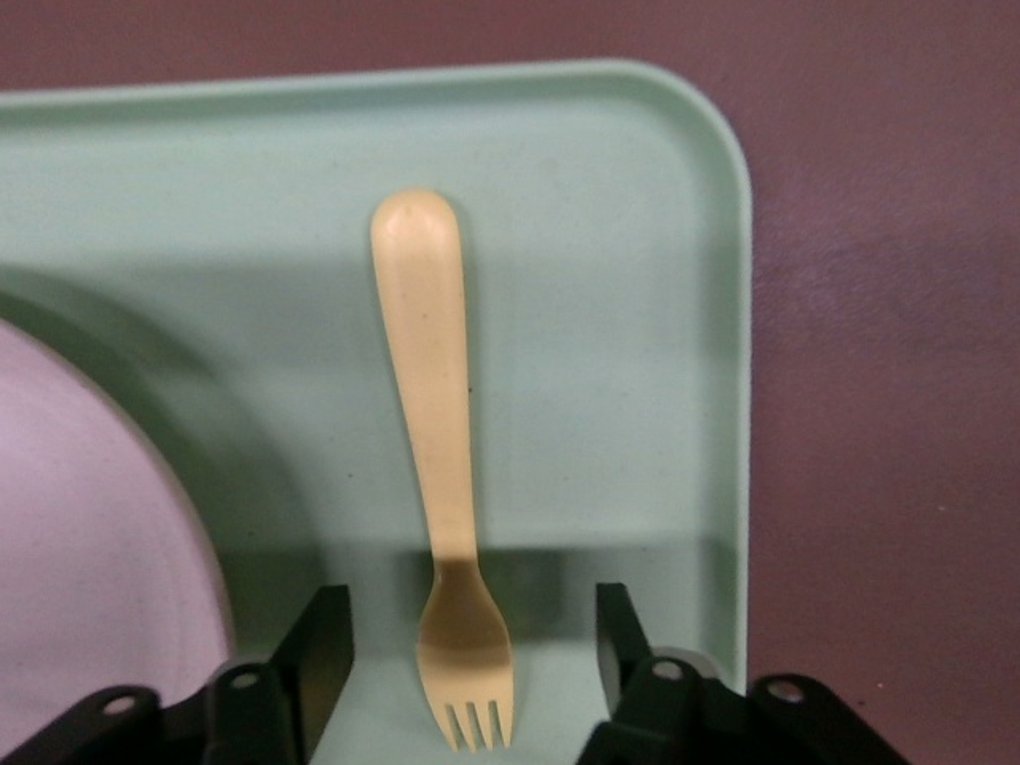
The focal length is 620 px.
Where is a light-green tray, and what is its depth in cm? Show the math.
Location: (638, 319)
Edge pixels: (128, 412), (748, 412)
Span in pixels = 748 − 128 = 620 px
Real span ≈ 16.4 cm
Distance = focal length × real span / span in pixels = 620 × 16.4 / 620 = 16.4 cm
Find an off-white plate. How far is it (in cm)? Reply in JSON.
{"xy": [78, 542], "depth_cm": 16.8}
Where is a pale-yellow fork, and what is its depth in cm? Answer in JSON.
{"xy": [435, 431], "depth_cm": 15.7}
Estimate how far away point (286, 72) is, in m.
0.15
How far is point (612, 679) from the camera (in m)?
0.13
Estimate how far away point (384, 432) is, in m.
0.17
